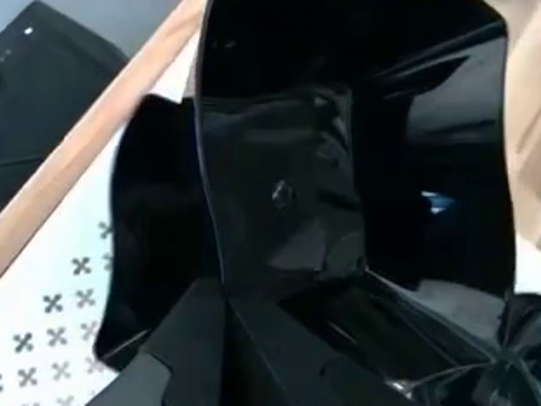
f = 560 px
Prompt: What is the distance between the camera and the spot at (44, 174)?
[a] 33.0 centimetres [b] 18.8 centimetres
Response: a

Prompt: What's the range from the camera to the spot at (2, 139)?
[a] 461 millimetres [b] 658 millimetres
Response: b

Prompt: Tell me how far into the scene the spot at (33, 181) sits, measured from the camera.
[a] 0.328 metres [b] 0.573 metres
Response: a

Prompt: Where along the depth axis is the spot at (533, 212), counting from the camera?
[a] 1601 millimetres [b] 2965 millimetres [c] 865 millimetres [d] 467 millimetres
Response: d

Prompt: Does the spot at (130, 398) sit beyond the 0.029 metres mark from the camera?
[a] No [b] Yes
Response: b

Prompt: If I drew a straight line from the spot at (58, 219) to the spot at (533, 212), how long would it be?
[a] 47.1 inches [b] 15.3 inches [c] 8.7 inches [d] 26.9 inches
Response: b

